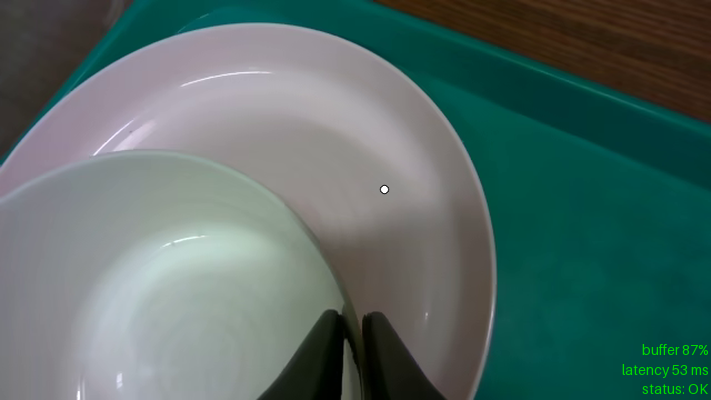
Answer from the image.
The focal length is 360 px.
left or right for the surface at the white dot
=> right
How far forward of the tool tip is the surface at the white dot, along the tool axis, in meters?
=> 0.055 meters
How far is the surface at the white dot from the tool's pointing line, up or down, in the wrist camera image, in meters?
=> 0.017 meters up
